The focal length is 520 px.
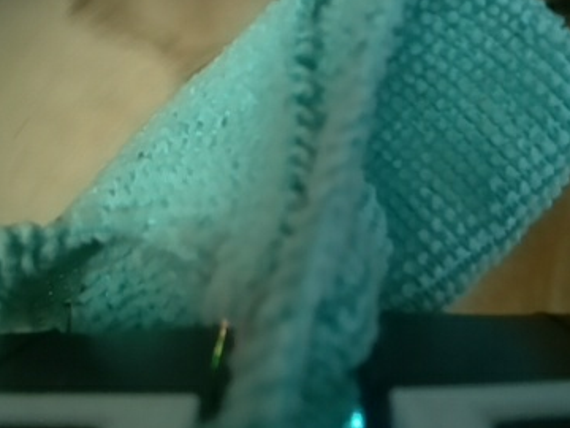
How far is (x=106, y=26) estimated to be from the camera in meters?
0.161

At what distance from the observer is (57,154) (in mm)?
166

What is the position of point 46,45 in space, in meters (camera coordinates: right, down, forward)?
(-0.076, -0.054, 0.161)

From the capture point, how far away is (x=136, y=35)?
162 millimetres

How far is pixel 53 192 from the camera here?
16.7cm

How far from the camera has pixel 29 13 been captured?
0.159 meters

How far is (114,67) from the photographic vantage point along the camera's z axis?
0.163m

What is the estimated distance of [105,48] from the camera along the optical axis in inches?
6.38

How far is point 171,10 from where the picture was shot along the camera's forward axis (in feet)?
0.528

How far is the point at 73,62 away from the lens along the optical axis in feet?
0.532
